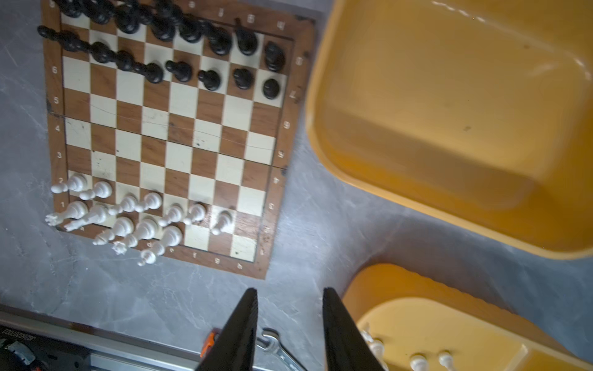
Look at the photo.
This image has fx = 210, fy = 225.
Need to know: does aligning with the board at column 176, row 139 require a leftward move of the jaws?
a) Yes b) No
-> a
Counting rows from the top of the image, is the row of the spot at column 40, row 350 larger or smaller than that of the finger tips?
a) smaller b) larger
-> b
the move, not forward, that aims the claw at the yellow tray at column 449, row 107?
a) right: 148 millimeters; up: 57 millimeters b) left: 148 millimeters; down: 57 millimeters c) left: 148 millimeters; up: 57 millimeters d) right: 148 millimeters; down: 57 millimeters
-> a
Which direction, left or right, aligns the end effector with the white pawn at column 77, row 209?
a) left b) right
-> a
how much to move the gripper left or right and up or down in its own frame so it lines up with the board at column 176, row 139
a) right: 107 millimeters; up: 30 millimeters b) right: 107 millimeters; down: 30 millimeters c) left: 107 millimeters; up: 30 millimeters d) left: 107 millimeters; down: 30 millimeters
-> c
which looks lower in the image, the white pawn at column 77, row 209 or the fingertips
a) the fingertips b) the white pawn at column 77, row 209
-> a
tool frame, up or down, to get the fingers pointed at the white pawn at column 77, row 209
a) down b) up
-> a
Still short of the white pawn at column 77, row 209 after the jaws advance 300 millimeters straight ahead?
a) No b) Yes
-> a
